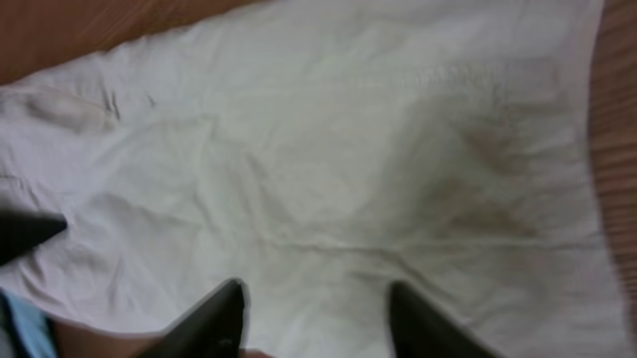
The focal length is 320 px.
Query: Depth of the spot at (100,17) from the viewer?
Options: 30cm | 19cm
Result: 30cm
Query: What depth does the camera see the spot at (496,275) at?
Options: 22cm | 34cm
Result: 22cm
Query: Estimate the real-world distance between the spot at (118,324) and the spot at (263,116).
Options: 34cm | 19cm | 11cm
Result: 34cm
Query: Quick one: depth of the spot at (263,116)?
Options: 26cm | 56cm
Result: 26cm
